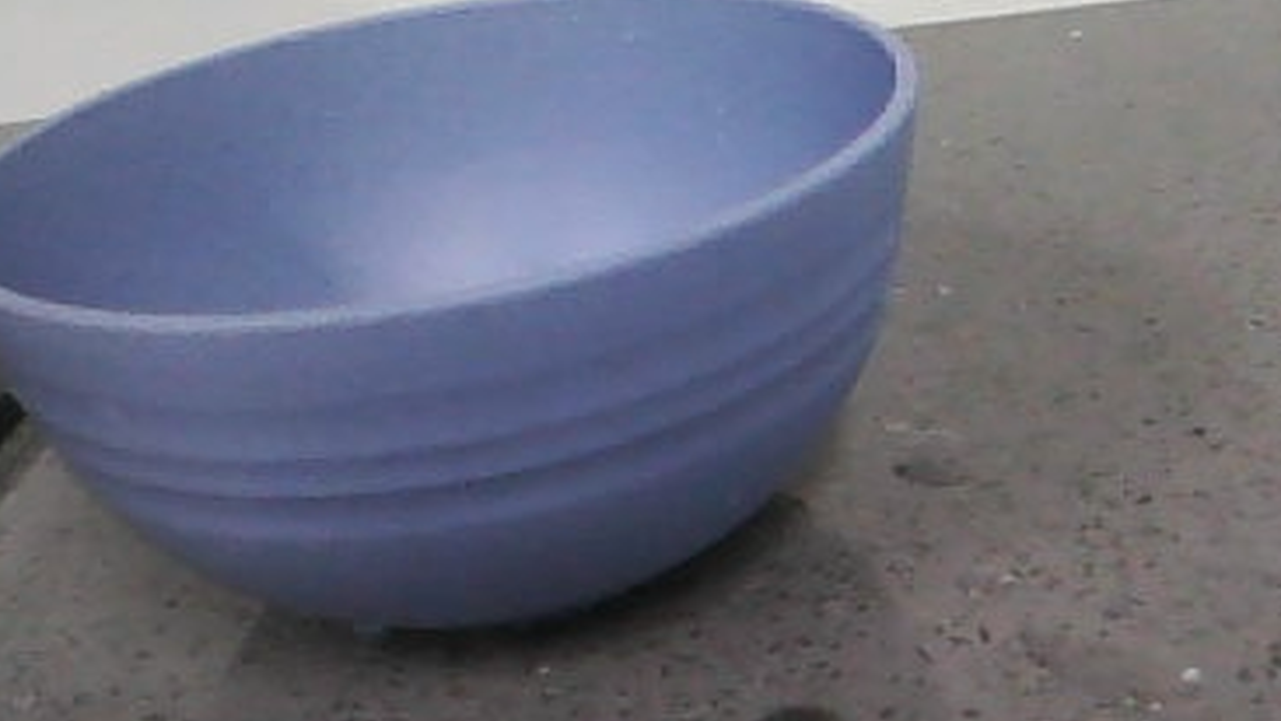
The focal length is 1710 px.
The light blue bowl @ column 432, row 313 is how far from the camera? Close to 20 centimetres.
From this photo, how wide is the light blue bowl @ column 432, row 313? 12 centimetres
